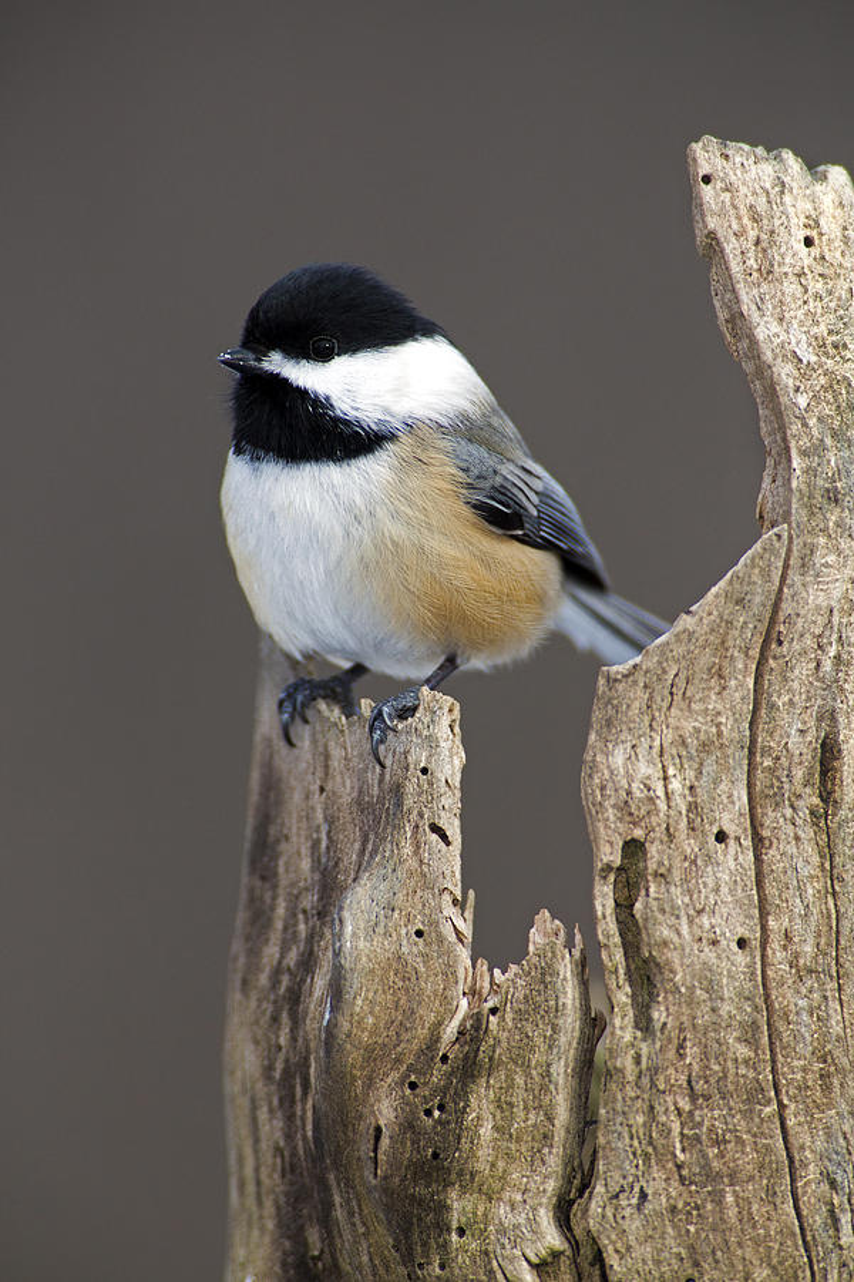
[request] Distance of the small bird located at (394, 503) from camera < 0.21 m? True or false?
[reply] False
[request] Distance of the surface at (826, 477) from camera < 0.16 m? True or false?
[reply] False
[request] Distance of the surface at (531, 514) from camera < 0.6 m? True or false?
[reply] True
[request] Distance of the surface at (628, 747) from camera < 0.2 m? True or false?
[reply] False
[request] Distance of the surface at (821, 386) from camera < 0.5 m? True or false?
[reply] True
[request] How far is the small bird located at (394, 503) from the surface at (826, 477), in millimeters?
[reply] 85
